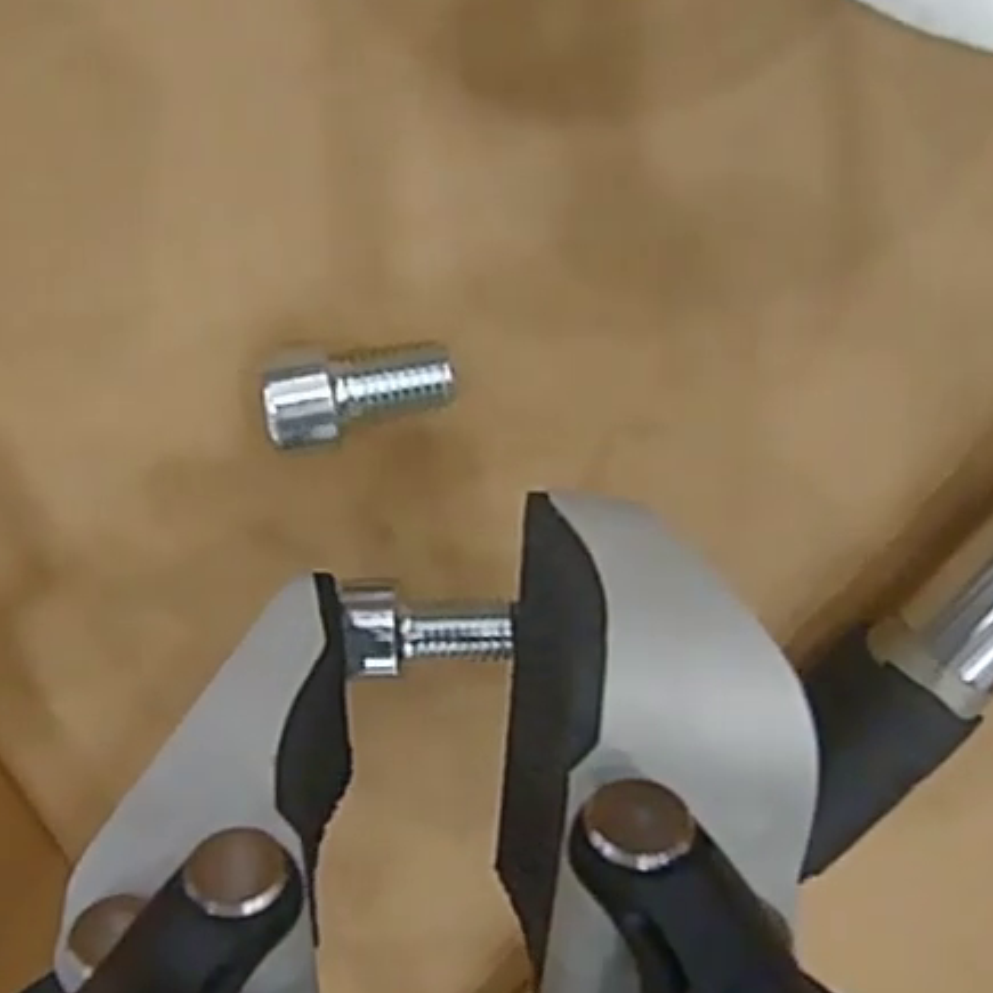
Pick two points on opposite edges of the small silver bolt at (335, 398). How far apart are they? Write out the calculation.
True size ≈ 2.2 cm
Endpoints: (260, 402), (454, 392)
Size in the image = sqrt((454 - 260)^2 + (402 - 392)^2) = 194 px
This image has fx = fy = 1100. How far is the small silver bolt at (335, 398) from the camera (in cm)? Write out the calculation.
Depth = focal length * true size / size in the image = 1100 * 2.2 / 194 = 12.5 cm
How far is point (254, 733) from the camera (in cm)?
10.0
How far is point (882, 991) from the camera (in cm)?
18.0
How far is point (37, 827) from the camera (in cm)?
16.9
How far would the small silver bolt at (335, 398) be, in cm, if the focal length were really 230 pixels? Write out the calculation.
Depth = focal length * true size / size in the image = 230 * 2.2 / 194 = 2.6 cm
